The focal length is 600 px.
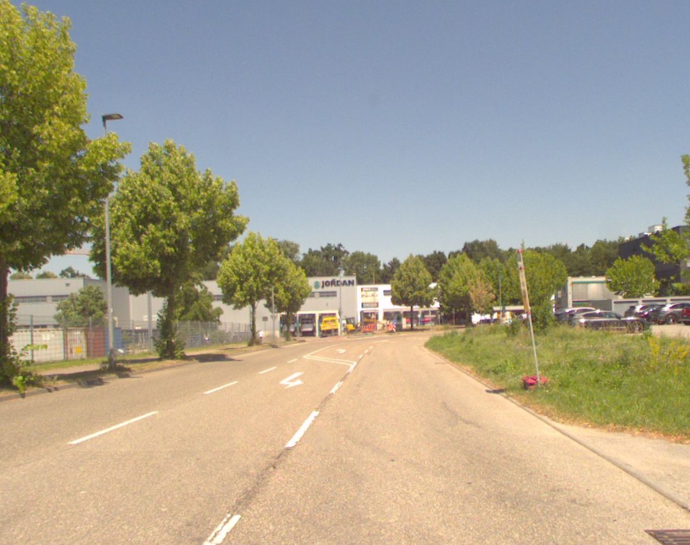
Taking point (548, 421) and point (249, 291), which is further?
point (249, 291)

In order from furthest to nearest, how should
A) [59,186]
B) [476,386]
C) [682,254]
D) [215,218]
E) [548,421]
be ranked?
[215,218] → [59,186] → [476,386] → [682,254] → [548,421]

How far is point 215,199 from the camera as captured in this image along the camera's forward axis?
80.2ft

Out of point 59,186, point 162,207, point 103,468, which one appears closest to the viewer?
point 103,468

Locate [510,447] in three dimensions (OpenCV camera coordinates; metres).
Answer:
(2.02, 2.10, 7.06)

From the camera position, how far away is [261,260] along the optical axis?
39.9m

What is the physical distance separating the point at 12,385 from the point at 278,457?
9.16 metres

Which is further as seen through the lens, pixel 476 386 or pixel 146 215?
pixel 146 215

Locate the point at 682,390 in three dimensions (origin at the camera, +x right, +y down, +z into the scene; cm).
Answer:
(572, 198, 981)

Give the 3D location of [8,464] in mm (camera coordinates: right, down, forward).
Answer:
(-3793, 2160, 6823)

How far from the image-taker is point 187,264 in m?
24.1

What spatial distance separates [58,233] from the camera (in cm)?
1531

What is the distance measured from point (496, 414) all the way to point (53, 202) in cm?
1200

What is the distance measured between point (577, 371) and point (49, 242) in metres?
13.4

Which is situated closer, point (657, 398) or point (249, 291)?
point (657, 398)

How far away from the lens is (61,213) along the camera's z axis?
14993 mm

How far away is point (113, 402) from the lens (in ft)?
41.0

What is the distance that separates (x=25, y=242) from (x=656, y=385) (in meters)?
13.5

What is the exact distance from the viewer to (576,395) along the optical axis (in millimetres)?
10445

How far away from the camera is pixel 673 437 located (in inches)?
281

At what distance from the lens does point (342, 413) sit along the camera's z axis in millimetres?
10319

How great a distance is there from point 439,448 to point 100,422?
579 centimetres

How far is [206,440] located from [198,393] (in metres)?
6.36
